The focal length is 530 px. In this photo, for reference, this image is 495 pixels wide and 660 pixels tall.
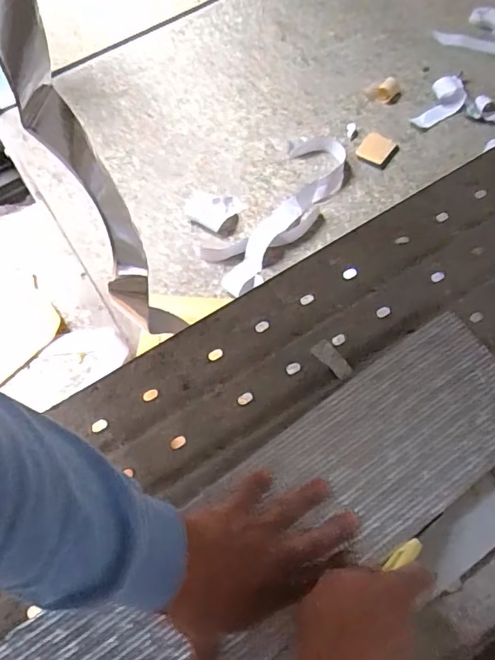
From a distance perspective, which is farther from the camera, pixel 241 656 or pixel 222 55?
pixel 222 55

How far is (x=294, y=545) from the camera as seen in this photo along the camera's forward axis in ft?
1.400

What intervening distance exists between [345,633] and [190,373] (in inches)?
11.85

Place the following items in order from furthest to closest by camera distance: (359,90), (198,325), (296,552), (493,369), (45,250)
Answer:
(359,90) → (45,250) → (198,325) → (493,369) → (296,552)

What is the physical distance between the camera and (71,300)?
3.863ft

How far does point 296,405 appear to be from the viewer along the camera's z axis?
0.545 metres

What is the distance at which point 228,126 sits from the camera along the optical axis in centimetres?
138.1

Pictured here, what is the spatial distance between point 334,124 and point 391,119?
0.150 m

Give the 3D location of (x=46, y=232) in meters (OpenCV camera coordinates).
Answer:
(-0.493, -0.239, 1.292)

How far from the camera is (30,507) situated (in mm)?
249

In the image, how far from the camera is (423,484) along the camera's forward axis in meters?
0.478

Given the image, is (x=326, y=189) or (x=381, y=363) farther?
(x=326, y=189)

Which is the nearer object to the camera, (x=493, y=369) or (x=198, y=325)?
(x=493, y=369)

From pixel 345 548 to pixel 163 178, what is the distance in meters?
1.083

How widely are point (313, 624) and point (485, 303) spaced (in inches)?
15.55

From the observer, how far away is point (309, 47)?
4.929 feet

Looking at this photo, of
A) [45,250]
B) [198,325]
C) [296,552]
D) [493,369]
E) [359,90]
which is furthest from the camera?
[359,90]

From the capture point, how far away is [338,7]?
5.205 ft

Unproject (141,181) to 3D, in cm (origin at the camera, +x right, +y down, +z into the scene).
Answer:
(-26.9, -37.7, 133.8)

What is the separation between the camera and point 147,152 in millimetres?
1353

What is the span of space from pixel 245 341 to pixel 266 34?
1.251 metres

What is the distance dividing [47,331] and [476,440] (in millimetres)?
913

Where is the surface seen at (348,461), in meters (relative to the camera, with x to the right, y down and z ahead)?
(0.094, 0.123, 0.491)
